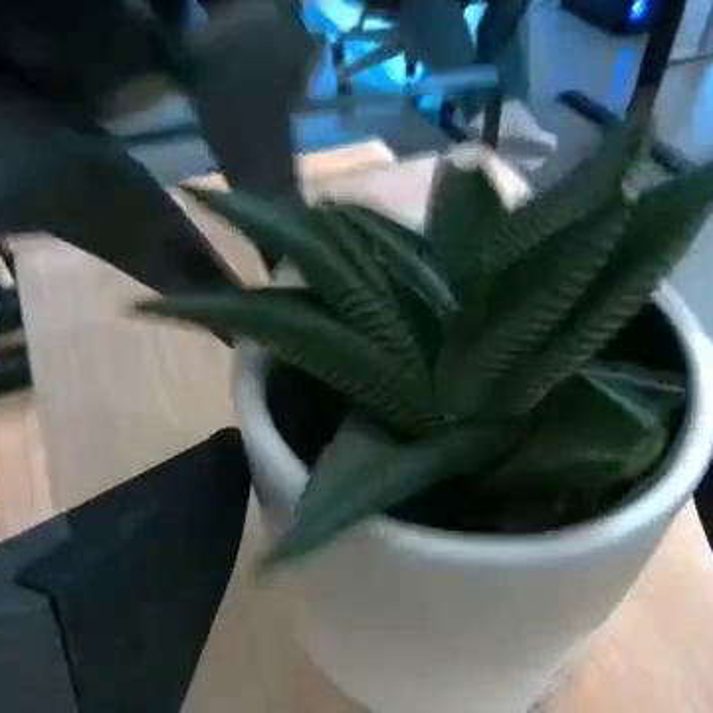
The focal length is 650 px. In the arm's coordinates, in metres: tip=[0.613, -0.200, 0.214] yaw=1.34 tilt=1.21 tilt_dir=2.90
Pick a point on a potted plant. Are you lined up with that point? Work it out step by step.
Potted plant: at (462, 446)
Where the gripper would land, going straight down: (491, 466)
Error right in the image ≈ -0.006 m
Error up in the image ≈ -0.014 m (measured in the arm's xy plane; from this camera angle, the point appears above the landing spot)
Image right, in the arm's axes = (cos(yaw), sin(yaw)) = (cos(1.34), sin(1.34)) = (0.229, 0.973)
Image up, in the arm's axes = (-sin(yaw), cos(yaw)) = (-0.973, 0.229)
Move = error right * image right + error up * image up = -0.006 * (0.229, 0.973) + (-0.014) * (-0.973, 0.229) = (0.012, -0.009) m
New position = tip + move = (0.613, -0.200) + (0.012, -0.009) = (0.625, -0.209) m
Length of the move = sqrt(0.012^2 + (-0.009)^2) = 0.015 m
Lined up (within 0.02 m)? 0.015 < 0.02, so yes
